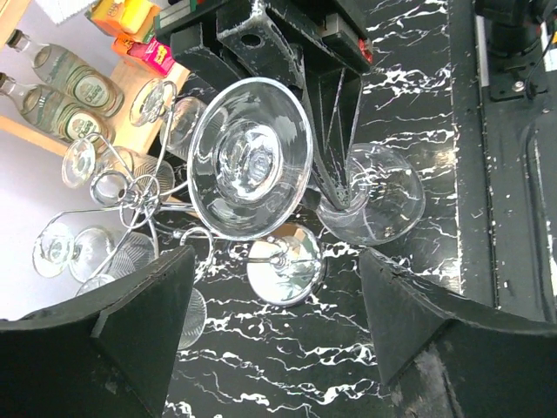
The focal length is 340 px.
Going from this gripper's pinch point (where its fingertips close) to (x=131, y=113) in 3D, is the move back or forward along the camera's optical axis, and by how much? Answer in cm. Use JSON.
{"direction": "forward", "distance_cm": 20.9}

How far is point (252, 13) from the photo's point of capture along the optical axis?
121 millimetres

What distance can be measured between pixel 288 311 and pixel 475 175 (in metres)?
0.361

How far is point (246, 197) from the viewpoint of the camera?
157mm

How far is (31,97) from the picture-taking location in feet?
1.589

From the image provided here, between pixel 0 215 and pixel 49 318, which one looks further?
pixel 0 215

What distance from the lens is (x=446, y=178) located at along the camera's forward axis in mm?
517

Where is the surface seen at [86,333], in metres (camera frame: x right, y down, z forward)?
(-0.038, 0.024, 0.065)

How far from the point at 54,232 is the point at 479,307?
38.2cm

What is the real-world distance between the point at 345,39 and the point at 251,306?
20.16 inches

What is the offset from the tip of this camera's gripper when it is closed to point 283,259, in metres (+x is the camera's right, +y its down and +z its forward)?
(0.008, 0.059, 0.421)

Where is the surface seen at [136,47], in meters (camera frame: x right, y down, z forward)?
(-0.238, -0.273, 0.557)

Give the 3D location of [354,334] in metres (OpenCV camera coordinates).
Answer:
(0.112, 0.184, 0.507)

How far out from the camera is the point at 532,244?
43.8cm

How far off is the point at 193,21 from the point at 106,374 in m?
0.130

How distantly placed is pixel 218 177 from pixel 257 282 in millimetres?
450

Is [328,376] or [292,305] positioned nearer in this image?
[328,376]

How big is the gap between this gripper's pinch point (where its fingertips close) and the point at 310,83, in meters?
0.094

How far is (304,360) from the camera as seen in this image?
529mm

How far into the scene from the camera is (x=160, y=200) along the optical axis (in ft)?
1.072

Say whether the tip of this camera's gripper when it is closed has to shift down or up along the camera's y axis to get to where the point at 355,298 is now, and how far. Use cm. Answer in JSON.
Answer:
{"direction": "down", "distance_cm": 11.3}

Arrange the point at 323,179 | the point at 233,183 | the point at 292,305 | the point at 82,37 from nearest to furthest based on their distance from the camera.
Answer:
1. the point at 233,183
2. the point at 323,179
3. the point at 292,305
4. the point at 82,37

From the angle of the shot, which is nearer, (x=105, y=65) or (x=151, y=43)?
(x=151, y=43)

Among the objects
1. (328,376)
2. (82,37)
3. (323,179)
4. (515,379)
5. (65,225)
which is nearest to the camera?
(515,379)

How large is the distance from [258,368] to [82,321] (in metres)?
0.547

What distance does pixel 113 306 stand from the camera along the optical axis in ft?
0.262

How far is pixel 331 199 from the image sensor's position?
0.647ft
